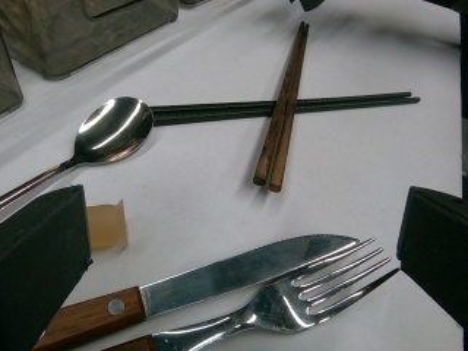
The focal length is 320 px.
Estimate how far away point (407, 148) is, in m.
0.22
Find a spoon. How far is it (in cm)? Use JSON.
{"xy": [113, 133], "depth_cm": 17.6}
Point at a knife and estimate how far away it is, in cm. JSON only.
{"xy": [114, 310], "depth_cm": 11.9}
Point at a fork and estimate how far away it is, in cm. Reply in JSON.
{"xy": [287, 309], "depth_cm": 13.1}
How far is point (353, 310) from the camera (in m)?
0.14
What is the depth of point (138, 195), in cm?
16.3
